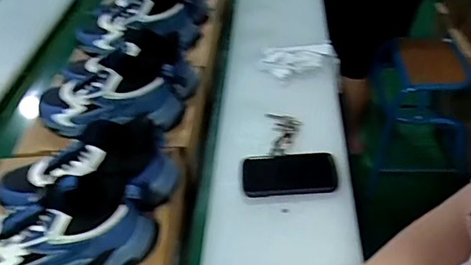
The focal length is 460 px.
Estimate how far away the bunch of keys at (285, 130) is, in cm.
91.4
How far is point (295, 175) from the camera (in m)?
0.814
